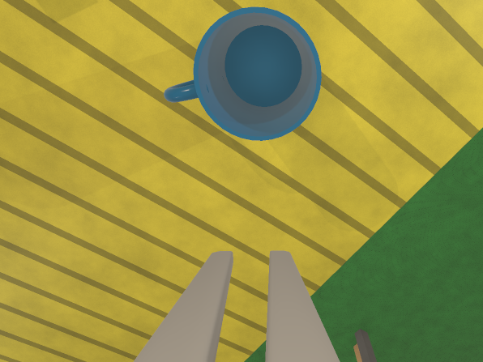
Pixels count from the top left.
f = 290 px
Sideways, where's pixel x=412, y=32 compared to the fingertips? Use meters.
0.138 to the right
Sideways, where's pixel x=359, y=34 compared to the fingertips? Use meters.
0.087 to the right
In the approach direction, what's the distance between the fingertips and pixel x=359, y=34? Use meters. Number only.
0.220
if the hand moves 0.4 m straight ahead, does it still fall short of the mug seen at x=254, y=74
No.
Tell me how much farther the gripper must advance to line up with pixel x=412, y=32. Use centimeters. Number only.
22.1
